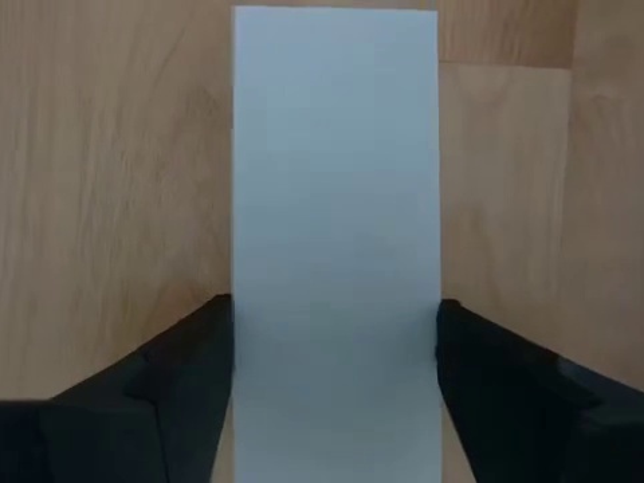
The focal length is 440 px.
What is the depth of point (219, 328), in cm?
8.9
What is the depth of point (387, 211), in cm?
10.6
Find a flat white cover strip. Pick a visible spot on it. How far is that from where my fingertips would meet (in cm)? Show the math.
Where the fingertips would meet: at (333, 317), depth ≈ 10.9 cm
Flat white cover strip: at (334, 201), depth ≈ 10.6 cm
Ahead = object depth - fingertip depth = 10.6 - 10.9 = -0.3 cm
Right of the fingertips ≈ 0.0 cm
Down from the fingertips ≈ -2.8 cm
Distance = √(ahead² + right² + down²) = √((-0.3)² + 0.0² + (-2.8)²) = 2.8 cm
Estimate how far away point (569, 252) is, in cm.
11.6
